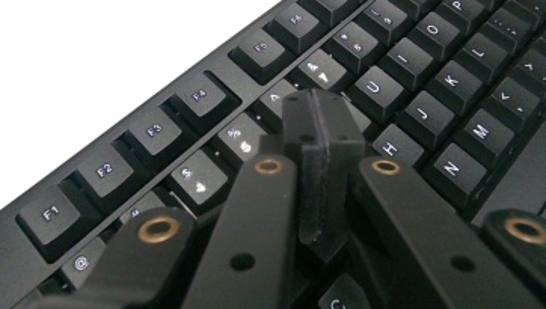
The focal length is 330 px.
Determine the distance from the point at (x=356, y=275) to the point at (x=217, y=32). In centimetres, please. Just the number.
11.8
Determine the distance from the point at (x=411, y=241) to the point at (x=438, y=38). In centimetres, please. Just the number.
9.8
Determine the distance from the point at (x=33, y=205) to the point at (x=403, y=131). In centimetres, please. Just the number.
11.7
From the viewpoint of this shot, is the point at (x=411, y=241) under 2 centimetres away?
no
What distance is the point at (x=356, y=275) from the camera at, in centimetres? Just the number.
9.1
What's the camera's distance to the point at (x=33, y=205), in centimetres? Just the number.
9.8
